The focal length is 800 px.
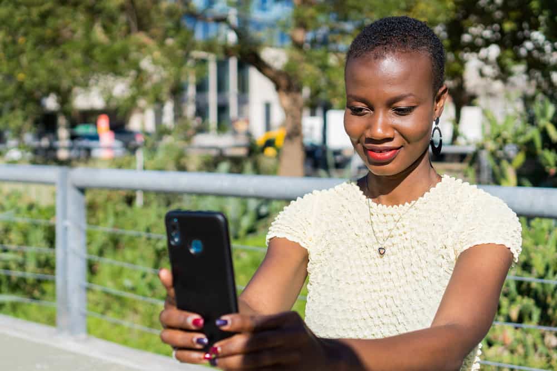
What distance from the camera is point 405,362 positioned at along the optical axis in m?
1.21

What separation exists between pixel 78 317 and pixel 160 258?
7.38 ft

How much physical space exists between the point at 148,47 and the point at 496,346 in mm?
9076

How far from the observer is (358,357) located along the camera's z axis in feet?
3.71

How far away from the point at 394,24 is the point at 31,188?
8.08 metres

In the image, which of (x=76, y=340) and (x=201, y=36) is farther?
(x=201, y=36)

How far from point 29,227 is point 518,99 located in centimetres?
391

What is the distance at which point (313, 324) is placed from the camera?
1710 mm

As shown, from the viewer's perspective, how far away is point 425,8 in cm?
1139

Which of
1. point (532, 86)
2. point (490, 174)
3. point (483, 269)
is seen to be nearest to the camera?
point (483, 269)

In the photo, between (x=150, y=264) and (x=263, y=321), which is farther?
(x=150, y=264)

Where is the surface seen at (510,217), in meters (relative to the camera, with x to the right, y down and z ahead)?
(0.46, 0.06, 1.58)

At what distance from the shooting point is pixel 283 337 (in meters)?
1.02

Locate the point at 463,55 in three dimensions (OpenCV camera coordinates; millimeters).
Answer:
(4382, -3071, 18875)

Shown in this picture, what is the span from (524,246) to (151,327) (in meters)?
2.40

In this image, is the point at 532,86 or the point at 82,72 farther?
the point at 532,86

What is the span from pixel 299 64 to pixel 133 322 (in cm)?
809

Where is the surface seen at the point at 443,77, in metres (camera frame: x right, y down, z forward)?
(0.34, -0.22, 1.65)

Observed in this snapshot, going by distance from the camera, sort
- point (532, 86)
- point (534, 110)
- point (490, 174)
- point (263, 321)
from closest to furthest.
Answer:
1. point (263, 321)
2. point (534, 110)
3. point (490, 174)
4. point (532, 86)

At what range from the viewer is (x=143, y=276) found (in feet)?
17.4

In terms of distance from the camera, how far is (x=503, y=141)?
4.75 m

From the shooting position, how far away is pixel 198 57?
1264 cm

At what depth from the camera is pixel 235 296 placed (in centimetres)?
111
